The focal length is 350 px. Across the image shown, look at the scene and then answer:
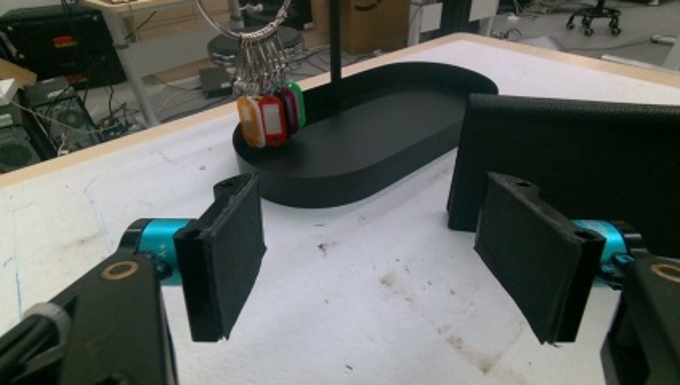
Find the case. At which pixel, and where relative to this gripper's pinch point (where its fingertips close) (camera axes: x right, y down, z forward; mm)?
(578, 145), offset (128, -35, 86)

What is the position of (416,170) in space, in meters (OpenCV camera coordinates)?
(0.067, -0.019, 0.307)

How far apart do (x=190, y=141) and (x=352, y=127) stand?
17.2 centimetres

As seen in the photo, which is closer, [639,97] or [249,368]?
[249,368]

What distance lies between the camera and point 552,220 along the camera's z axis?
0.077 meters

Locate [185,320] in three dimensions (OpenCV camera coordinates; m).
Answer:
(-0.090, 0.074, 0.201)

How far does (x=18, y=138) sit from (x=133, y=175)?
1.173 metres

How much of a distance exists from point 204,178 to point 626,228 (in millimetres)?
299

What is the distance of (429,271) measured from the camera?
22.0 cm

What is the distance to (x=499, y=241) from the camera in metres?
0.098

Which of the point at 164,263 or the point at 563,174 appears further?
the point at 563,174

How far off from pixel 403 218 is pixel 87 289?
0.219 meters

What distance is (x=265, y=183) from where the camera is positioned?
0.271 metres

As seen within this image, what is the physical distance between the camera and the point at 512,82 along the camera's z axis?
1.502 ft

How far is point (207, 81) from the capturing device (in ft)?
6.998

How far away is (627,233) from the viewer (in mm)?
79

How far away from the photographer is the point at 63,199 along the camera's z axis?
298 mm

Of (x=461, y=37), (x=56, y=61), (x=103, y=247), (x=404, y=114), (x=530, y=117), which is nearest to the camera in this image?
(x=530, y=117)
